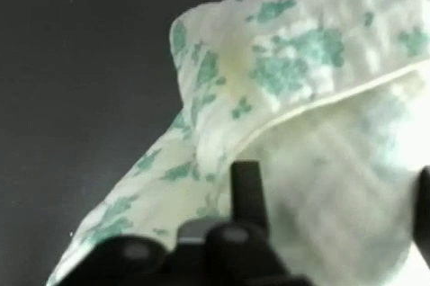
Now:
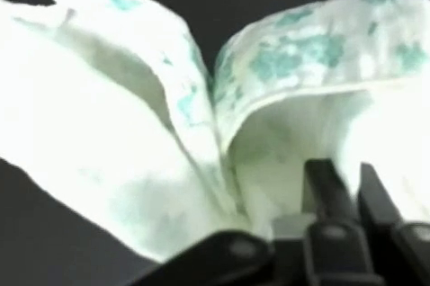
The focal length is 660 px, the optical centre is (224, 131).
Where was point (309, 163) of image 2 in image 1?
moved
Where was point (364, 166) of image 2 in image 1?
moved
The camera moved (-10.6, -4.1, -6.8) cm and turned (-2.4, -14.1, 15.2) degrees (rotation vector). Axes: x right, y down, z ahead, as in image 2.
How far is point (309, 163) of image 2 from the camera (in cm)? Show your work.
Match in image 1: it moved, so can't triangulate
Depth ≈ 16.2 cm
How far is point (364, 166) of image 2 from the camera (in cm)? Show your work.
Match in image 1: it moved, so can't triangulate
Depth ≈ 16.0 cm
